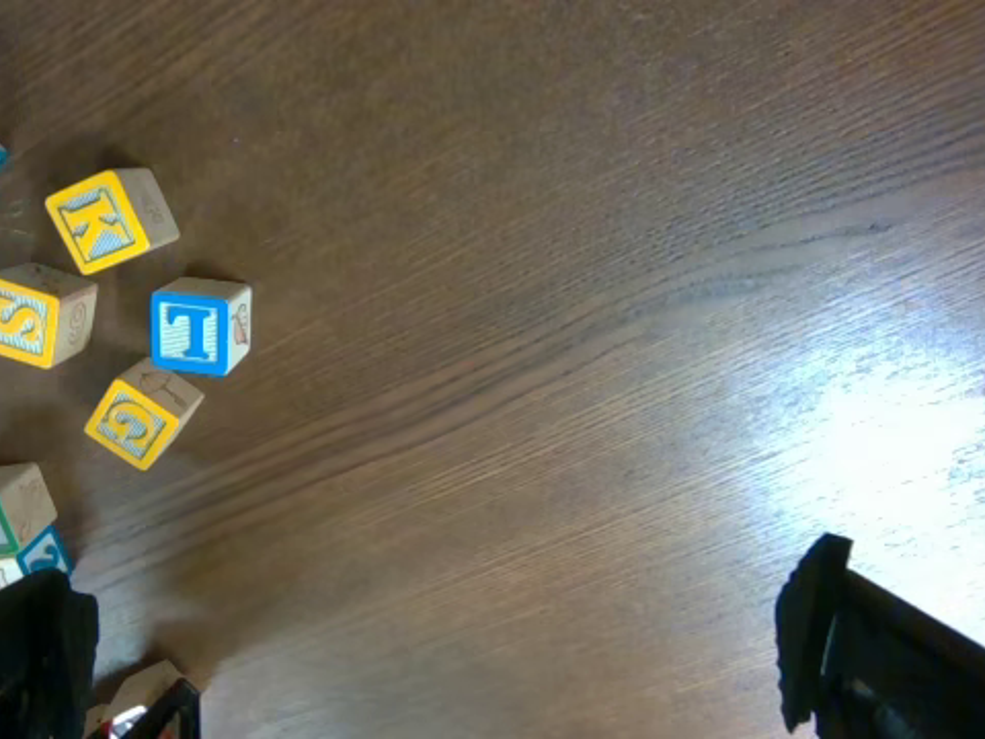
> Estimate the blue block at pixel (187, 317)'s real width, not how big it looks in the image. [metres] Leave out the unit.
0.031
